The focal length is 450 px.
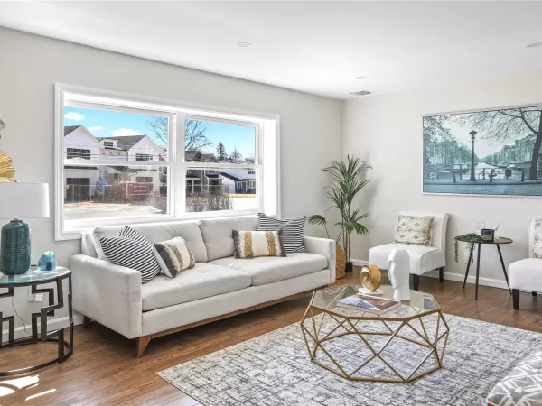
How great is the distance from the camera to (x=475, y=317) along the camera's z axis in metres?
4.03

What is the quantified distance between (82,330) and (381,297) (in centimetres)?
246

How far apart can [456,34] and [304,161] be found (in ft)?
9.04

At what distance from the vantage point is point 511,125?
4942 millimetres

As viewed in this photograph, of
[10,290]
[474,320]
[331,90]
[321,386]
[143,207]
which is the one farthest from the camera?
[331,90]

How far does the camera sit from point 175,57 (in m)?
4.26

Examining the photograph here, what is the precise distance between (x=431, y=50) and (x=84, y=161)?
331 centimetres

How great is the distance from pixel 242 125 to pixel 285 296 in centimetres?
229

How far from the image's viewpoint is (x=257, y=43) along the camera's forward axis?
151 inches

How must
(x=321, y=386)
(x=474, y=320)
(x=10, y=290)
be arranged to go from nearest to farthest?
(x=321, y=386), (x=10, y=290), (x=474, y=320)

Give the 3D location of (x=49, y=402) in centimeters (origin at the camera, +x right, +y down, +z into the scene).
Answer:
(-124, 112, 255)

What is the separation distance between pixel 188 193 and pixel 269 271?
4.79 feet

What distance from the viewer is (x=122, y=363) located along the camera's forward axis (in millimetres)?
3095

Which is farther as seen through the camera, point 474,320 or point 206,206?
point 206,206

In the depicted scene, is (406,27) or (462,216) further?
(462,216)

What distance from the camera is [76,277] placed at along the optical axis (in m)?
3.75

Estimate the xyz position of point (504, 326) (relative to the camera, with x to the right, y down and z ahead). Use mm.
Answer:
(1988, 1050, 3750)

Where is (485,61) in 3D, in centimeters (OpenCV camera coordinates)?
(215, -142, 443)

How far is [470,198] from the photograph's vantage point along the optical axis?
5.31 meters

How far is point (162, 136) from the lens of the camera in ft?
15.5

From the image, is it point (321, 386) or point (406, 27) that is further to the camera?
point (406, 27)

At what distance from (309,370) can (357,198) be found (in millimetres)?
3800

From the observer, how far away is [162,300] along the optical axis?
10.9 ft
